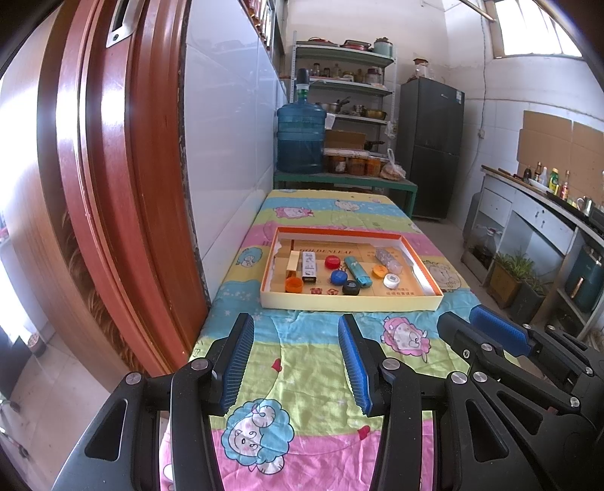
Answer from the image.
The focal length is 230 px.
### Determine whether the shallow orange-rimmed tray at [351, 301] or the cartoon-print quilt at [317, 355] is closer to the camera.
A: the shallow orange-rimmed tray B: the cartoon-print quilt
B

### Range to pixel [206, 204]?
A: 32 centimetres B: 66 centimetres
A

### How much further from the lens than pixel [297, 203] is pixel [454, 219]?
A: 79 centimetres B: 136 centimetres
B

